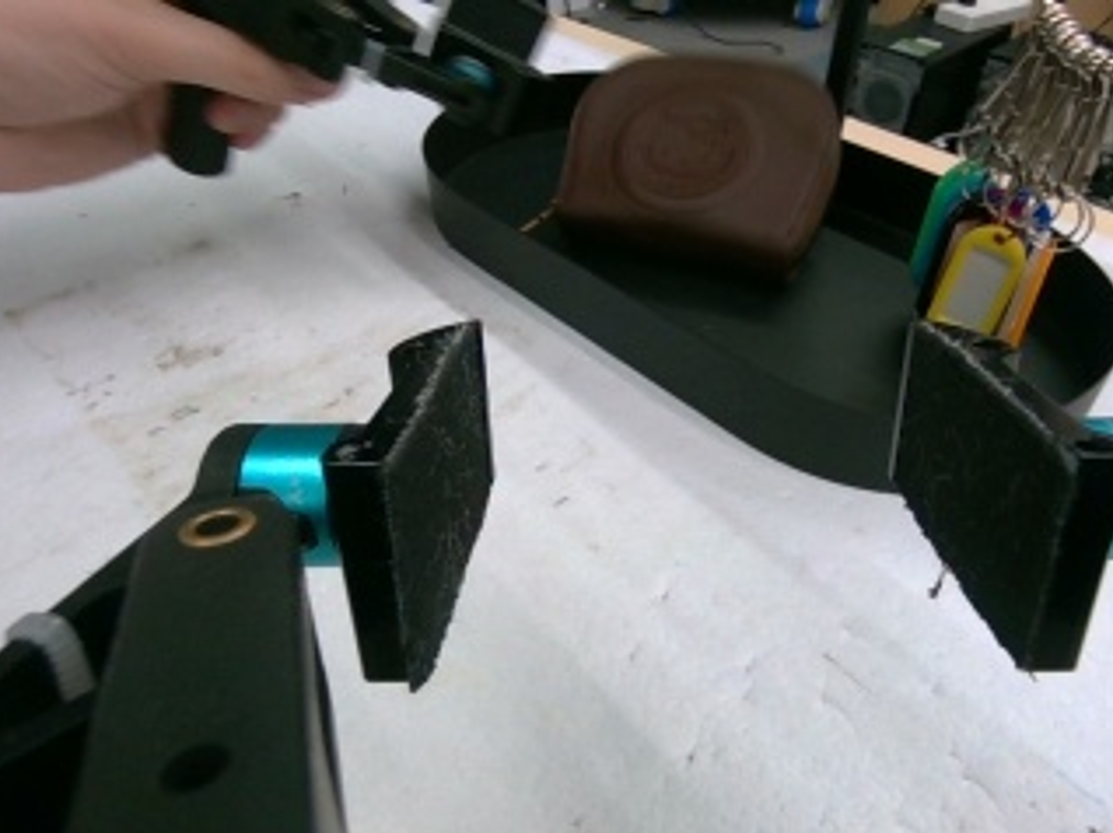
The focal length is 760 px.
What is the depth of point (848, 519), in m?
0.220
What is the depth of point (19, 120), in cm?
23.7
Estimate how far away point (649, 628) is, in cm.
19.2
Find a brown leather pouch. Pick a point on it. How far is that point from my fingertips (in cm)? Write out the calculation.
Where the fingertips would meet: pixel (693, 463), depth ~ 11.2 cm
Brown leather pouch: pixel (701, 145), depth ~ 30.3 cm
Forward = object depth - fingertip depth = 30.3 - 11.2 = 19.1 cm
Right of the fingertips ~ 1.9 cm
Down from the fingertips ~ -11.6 cm
Distance = sqrt(forward**2 + right**2 + down**2) = sqrt(19.1**2 + 1.9**2 + (-11.6)**2) = 22.4 cm
